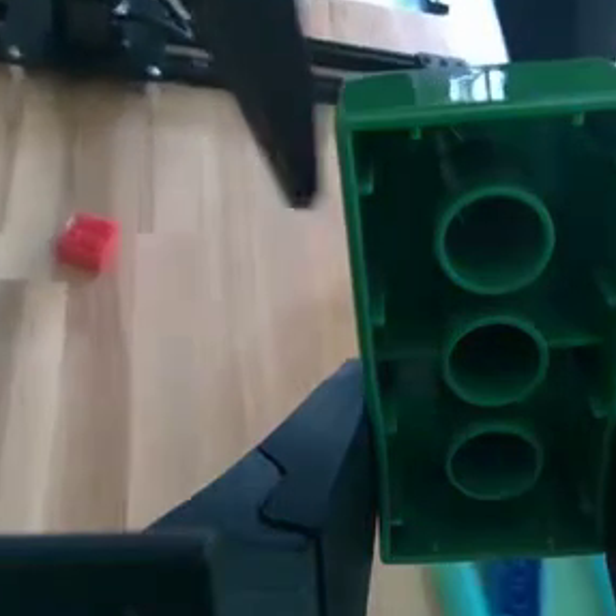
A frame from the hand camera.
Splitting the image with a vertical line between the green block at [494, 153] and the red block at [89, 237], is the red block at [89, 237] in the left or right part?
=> left
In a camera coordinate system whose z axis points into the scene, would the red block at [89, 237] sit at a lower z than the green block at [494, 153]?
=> no
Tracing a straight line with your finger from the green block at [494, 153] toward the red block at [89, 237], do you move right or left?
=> left
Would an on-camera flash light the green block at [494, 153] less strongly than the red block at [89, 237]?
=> no
